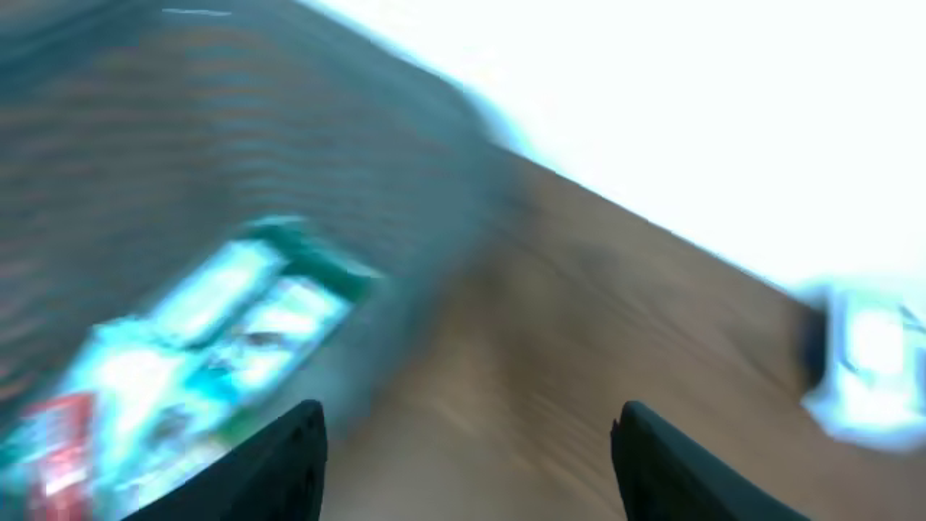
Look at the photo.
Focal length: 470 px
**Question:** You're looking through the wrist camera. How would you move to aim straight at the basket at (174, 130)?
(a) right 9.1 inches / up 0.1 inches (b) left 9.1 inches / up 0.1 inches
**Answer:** (b)

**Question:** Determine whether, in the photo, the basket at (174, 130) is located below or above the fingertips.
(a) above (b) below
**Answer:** (a)

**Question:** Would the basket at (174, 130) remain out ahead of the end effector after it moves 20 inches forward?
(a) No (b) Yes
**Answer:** (a)

